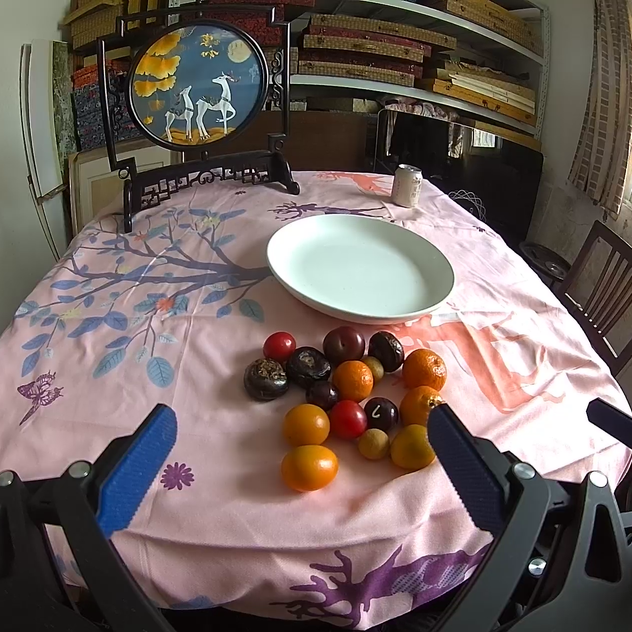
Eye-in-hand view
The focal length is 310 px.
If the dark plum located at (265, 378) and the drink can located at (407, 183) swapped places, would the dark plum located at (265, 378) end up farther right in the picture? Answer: yes
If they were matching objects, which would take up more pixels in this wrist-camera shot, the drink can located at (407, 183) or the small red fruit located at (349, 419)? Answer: the small red fruit
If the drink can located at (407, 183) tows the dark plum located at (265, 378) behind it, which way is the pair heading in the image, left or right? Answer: right
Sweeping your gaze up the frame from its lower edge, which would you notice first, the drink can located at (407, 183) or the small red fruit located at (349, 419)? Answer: the small red fruit
